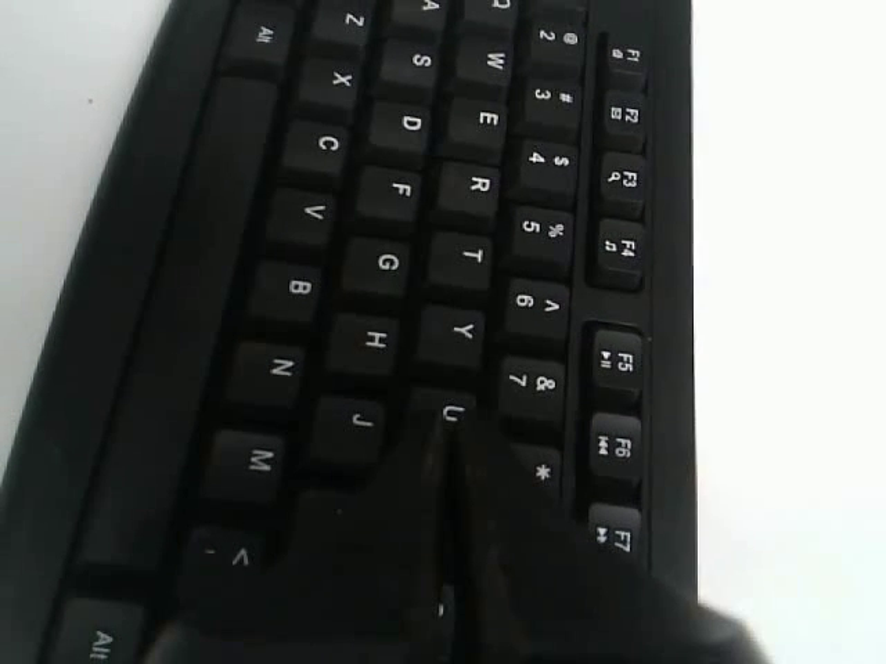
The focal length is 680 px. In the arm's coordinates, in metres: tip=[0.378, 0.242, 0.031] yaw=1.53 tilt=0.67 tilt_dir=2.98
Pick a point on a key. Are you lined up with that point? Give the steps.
Key: pixel (314, 151)
Spot straight below the gripper: (438, 498)
Offset right in the picture ≈ -0.030 m
Offset up in the picture ≈ 0.080 m
Picture right, in the arm's axes = (cos(yaw), sin(yaw)) = (cos(1.53), sin(1.53)) = (0.041, 0.999)
Picture up, in the arm's axes = (-sin(yaw), cos(yaw)) = (-0.999, 0.041)
Move = offset right × picture right + offset up × picture up = -0.030 × (0.041, 0.999) + 0.080 × (-0.999, 0.041) = (-0.081, -0.027) m
Goal = tip + move = (0.378, 0.242) + (-0.081, -0.027) = (0.297, 0.215) m
Length of the move = √((-0.081)² + (-0.027)²) = 0.085 m
Lined up (within 0.02 m)? 0.085 ≥ 0.02, so no
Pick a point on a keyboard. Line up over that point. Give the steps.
Keyboard: pixel (374, 213)
Spot straight below the gripper: (438, 498)
Offset right in the picture ≈ -0.016 m
Offset up in the picture ≈ 0.063 m
Picture right, in the arm's axes = (cos(yaw), sin(yaw)) = (cos(1.53), sin(1.53)) = (0.041, 0.999)
Picture up, in the arm's axes = (-sin(yaw), cos(yaw)) = (-0.999, 0.041)
Move = offset right × picture right + offset up × picture up = -0.016 × (0.041, 0.999) + 0.063 × (-0.999, 0.041) = (-0.064, -0.013) m
Goal = tip + move = (0.378, 0.242) + (-0.064, -0.013) = (0.314, 0.229) m
Length of the move = √((-0.064)² + (-0.013)²) = 0.065 m
Lined up before moving (within 0.02 m)? 0.065 ≥ 0.02, so no
